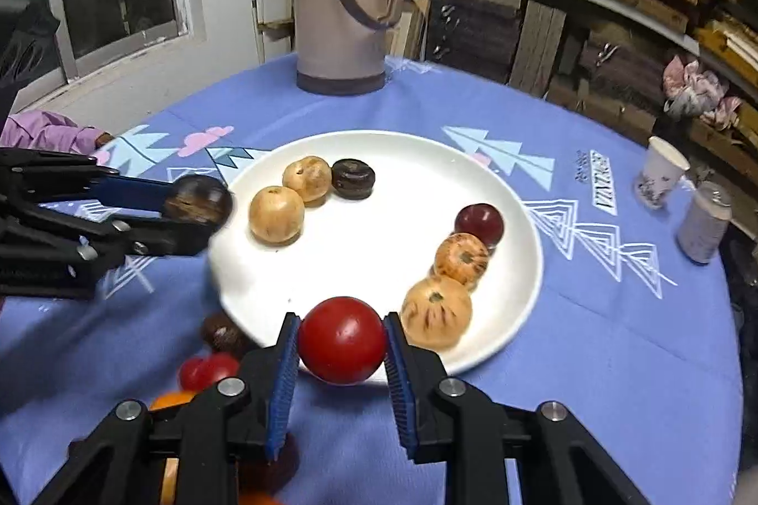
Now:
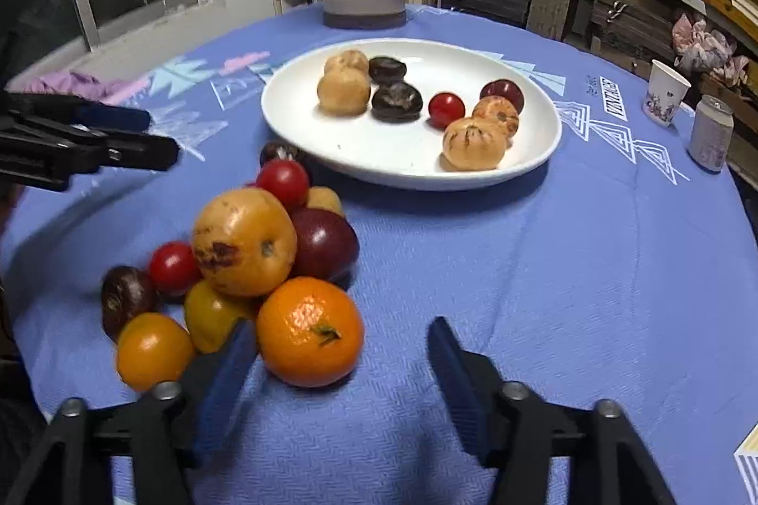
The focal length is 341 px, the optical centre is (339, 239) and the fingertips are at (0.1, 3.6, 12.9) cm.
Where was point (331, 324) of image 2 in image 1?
out of view
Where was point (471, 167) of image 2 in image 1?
[429, 341]
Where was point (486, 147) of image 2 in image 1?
[447, 327]
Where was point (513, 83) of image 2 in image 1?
[493, 208]
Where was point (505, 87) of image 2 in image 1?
[484, 215]
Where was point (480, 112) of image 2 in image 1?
[445, 262]
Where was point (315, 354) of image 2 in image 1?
out of view
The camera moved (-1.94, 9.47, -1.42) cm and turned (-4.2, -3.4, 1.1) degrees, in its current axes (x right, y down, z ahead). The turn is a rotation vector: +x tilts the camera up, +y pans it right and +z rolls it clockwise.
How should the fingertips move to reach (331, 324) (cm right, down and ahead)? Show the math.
Match in image 1: out of view, so can't triangulate
Depth by eye ≈ 12.4 cm
Right of the camera = (x - centre x) * depth / focal length = (331 - 339) * 12.4 / 341 = -0.3 cm
Down from the camera = (y - centre y) * depth / focal length = (324 - 239) * 12.4 / 341 = 3.1 cm
Offset = (right, down, depth) - fingertips = (-0.3, 3.1, 12.4) - (0.1, 3.6, 12.9) = (-0.4, -0.5, -0.5) cm
Between the fingers? yes
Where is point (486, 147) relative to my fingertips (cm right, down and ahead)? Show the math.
Match in image 1: (447, 327)
Lens distortion: too large to triangulate
Depth by eye ≈ 19.6 cm
Right of the camera ≈ 9.2 cm
Down from the camera ≈ -5.8 cm
Offset = (right, down, depth) - fingertips = (9.2, -5.8, 19.6) - (0.1, 3.6, 12.9) = (9.1, -9.4, 6.7) cm
Between the fingers? no
